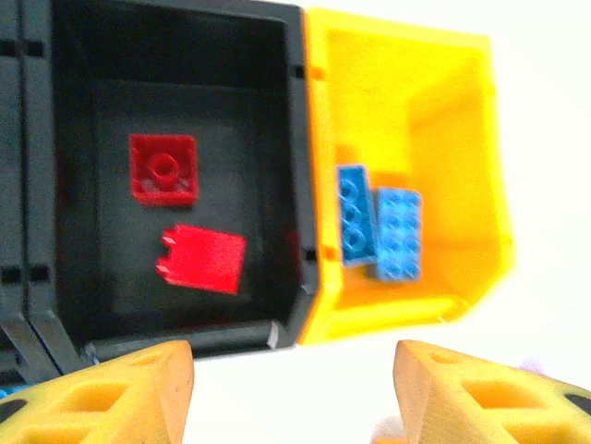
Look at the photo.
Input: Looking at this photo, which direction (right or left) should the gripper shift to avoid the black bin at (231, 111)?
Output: right
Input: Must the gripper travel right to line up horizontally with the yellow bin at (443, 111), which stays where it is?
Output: yes
